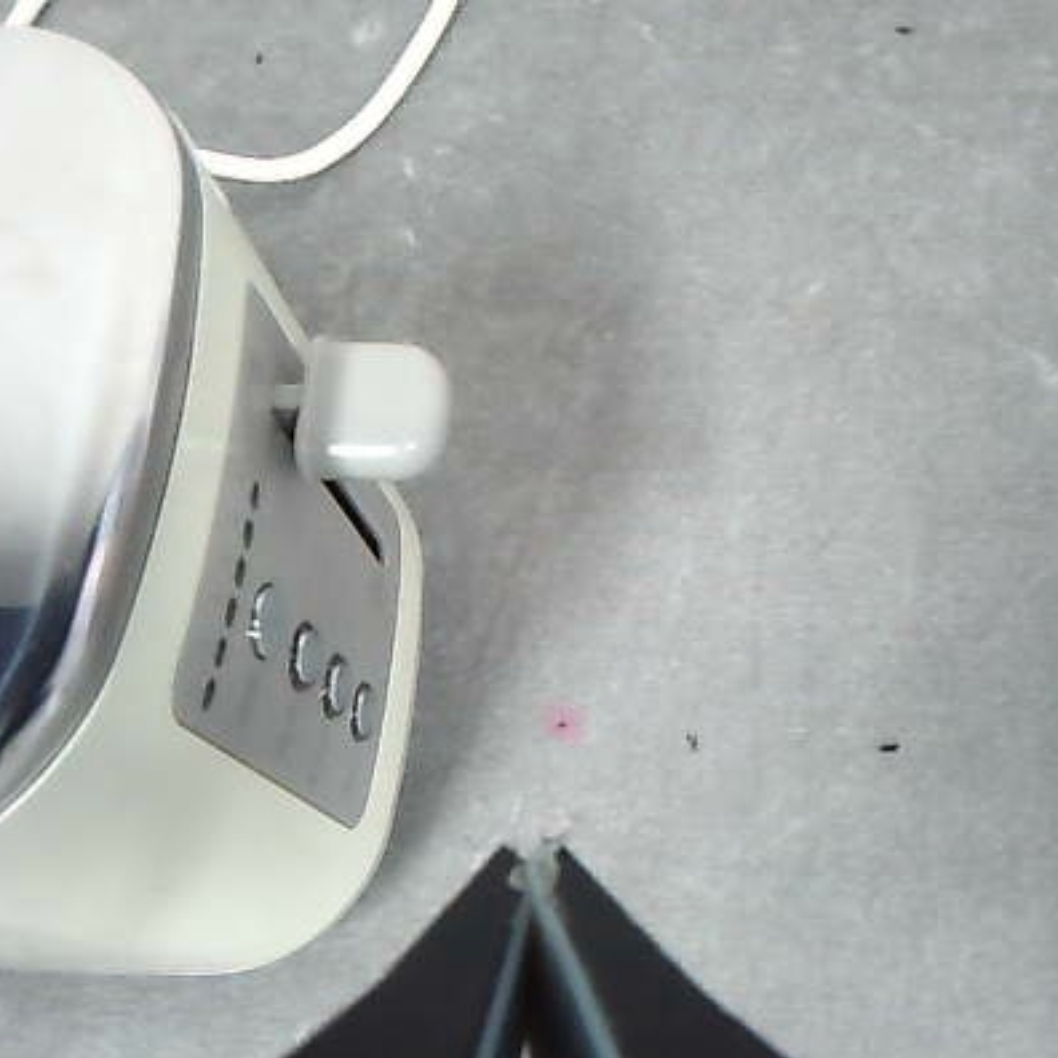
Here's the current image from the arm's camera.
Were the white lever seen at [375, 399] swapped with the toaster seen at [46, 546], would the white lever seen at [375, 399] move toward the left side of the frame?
yes
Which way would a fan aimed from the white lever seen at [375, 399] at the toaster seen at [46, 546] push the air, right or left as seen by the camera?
left
